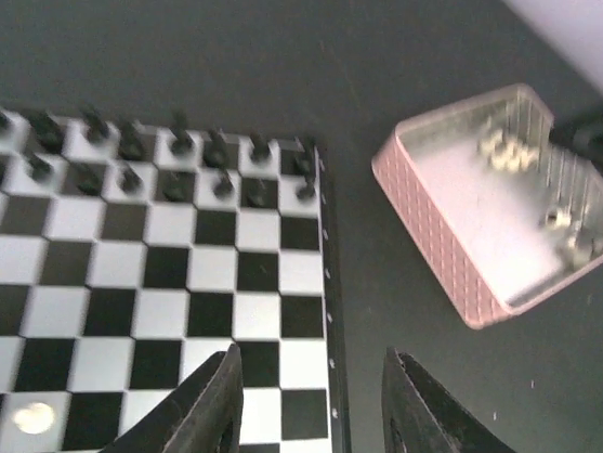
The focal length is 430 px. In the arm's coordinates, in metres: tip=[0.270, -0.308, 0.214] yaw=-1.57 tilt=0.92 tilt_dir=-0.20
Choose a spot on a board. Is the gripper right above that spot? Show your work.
Board: at (99, 296)
Where the gripper would land: (237, 410)
Error right in the image ≈ -0.094 m
Error up in the image ≈ 0.066 m
Image right, in the arm's axes = (cos(yaw), sin(yaw)) = (cos(-1.57), sin(-1.57)) = (0.001, -1.000)
Image up, in the arm's axes = (-sin(yaw), cos(yaw)) = (1.000, 0.001)
Move = error right × image right + error up × image up = -0.094 × (0.001, -1.000) + 0.066 × (1.000, 0.001) = (0.066, 0.094) m
Target = tip + move = (0.270, -0.308) + (0.066, 0.094) = (0.336, -0.214) m
Distance to move = √(0.066² + 0.094²) = 0.115 m
Lined up (within 0.02 m)? 0.115 ≥ 0.02, so no
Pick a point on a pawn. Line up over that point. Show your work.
Pawn: at (39, 168)
Where the gripper would land: (237, 410)
Error right in the image ≈ -0.150 m
Error up in the image ≈ 0.151 m
Image right, in the arm's axes = (cos(yaw), sin(yaw)) = (cos(-1.57), sin(-1.57)) = (0.001, -1.000)
Image up, in the arm's axes = (-sin(yaw), cos(yaw)) = (1.000, 0.001)
Move = error right × image right + error up × image up = -0.150 × (0.001, -1.000) + 0.151 × (1.000, 0.001) = (0.151, 0.150) m
Target = tip + move = (0.270, -0.308) + (0.151, 0.150) = (0.421, -0.158) m
Distance to move = √(0.151² + 0.150²) = 0.213 m
Lined up before the move (within 0.02 m)? 0.213 ≥ 0.02, so no
